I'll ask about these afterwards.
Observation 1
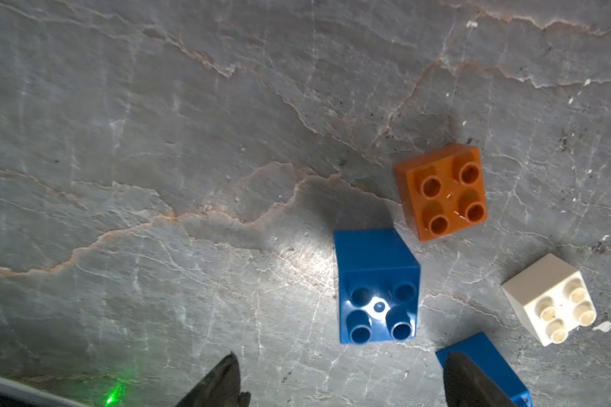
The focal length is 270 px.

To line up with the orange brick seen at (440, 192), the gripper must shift right.
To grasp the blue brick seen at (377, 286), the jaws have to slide right.
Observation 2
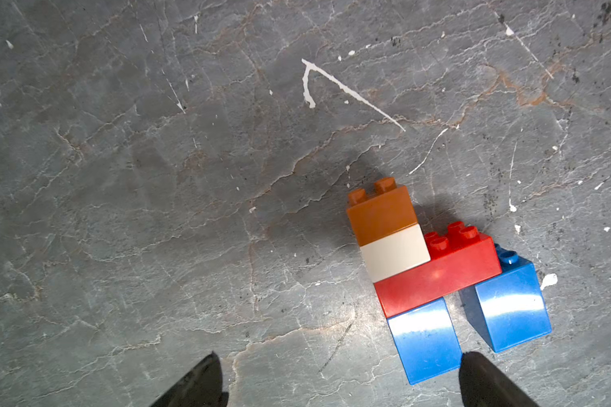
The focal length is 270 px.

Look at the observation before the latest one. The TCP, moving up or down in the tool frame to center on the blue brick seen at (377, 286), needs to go 2.2 centimeters up.
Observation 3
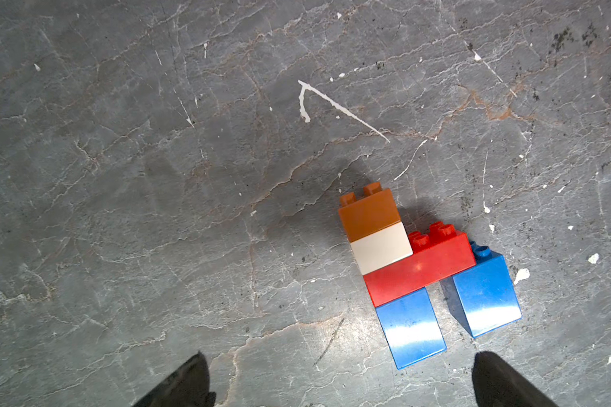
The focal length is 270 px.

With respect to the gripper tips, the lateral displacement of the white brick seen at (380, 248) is 2.0 centimeters to the right.
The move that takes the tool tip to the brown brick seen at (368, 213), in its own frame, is 1.3 centimeters to the right, 2.4 centimeters up and 7.4 centimeters forward.
